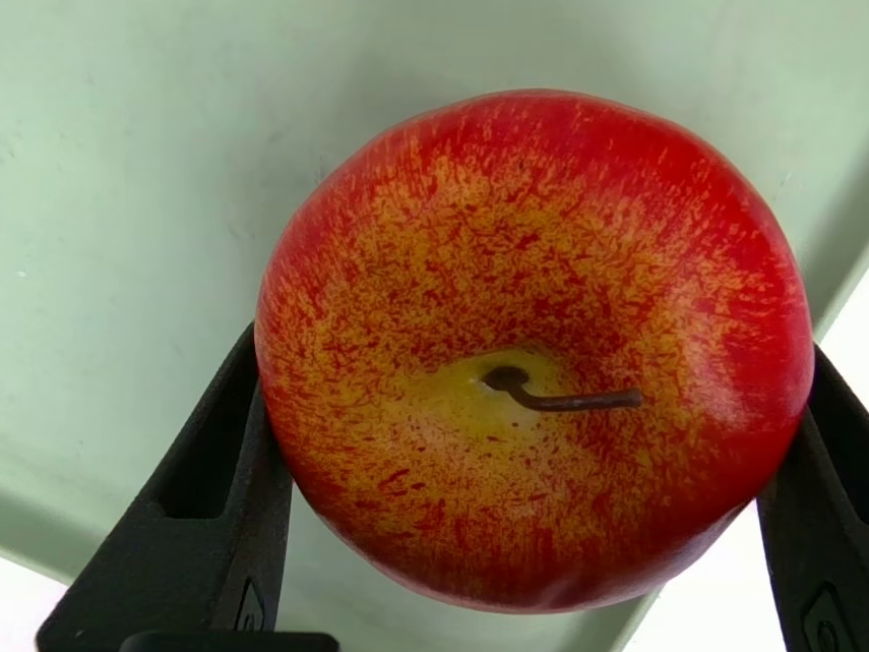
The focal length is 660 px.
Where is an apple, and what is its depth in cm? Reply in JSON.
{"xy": [534, 322], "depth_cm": 7.9}
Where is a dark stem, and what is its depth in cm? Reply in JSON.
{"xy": [506, 378], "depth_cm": 8.2}
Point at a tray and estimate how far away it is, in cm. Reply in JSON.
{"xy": [77, 131], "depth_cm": 14.7}
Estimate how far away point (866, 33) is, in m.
0.134
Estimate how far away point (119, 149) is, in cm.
14.7
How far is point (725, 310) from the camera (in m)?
0.077
